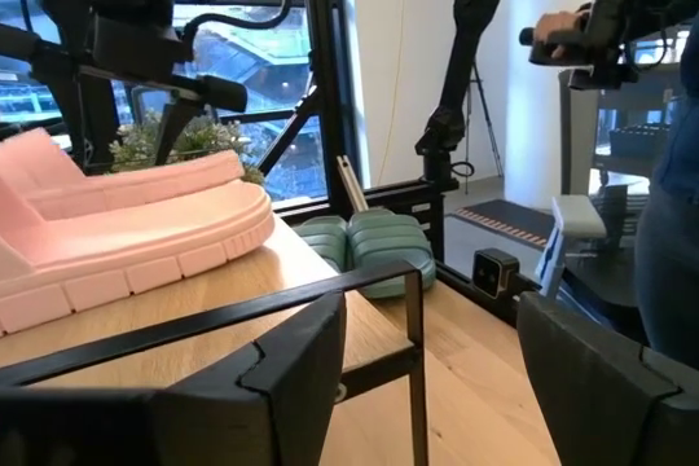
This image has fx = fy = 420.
depth of the pink slide seen at 61,266 19.1 centimetres
Sideways move to line up with the pink slide seen at 61,266, please. 16.5 centimetres left
